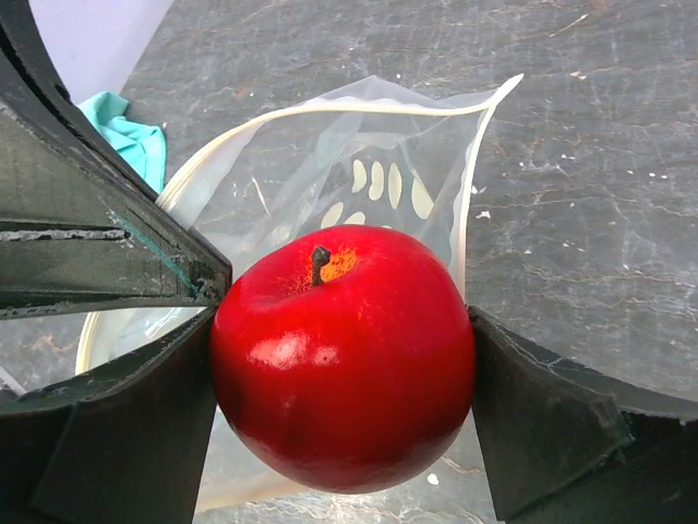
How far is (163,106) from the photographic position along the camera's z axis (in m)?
0.59

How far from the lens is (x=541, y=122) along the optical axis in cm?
35.0

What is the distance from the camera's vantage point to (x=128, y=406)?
0.263 feet

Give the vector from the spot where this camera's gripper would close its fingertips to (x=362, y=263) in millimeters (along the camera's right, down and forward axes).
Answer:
(5, -17, -38)

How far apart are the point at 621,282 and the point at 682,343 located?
50 mm

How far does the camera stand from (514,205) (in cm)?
33.6

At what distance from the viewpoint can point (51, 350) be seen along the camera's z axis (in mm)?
513

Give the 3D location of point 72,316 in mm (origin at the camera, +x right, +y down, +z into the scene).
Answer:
(-340, 65, 519)

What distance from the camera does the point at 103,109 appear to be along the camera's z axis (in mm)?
576

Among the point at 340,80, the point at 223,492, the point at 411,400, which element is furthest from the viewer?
the point at 340,80

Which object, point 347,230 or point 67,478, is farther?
point 347,230

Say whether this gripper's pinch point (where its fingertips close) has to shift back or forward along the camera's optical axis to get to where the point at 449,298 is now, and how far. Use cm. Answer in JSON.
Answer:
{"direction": "back", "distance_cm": 3.6}

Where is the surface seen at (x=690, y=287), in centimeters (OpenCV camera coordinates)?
(22.0, 1.6, 27.1)

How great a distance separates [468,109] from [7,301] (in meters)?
0.36

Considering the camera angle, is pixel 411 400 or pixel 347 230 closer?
pixel 411 400

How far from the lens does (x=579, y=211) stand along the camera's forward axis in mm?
314

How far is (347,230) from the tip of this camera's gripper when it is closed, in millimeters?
32

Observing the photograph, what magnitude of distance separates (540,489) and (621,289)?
9.76 inches

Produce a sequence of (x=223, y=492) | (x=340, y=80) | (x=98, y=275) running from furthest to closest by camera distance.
(x=340, y=80), (x=223, y=492), (x=98, y=275)

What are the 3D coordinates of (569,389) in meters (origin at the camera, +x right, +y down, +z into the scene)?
(0.041, 0.023, 0.078)

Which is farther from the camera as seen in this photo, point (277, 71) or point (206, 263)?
point (277, 71)

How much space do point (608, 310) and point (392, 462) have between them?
248 mm

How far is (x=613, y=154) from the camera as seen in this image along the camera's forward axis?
31.8 cm

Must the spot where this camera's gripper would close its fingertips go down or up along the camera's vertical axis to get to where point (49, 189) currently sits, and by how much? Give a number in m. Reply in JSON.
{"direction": "up", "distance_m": 0.038}

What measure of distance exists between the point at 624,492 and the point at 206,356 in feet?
0.33

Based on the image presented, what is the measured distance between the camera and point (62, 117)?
12.4 centimetres

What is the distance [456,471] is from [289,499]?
0.14 meters
